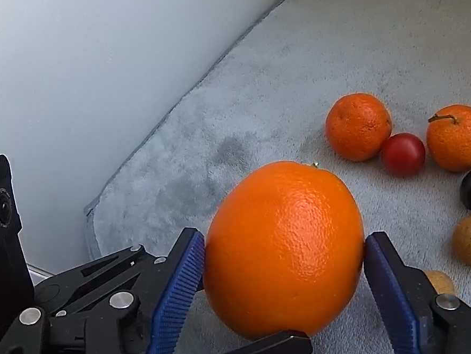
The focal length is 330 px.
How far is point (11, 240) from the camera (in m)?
0.111
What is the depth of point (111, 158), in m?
0.322
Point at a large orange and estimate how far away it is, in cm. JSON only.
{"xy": [285, 238], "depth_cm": 10.3}
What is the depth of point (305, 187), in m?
0.115
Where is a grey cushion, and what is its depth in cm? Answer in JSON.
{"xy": [410, 24], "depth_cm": 23.5}
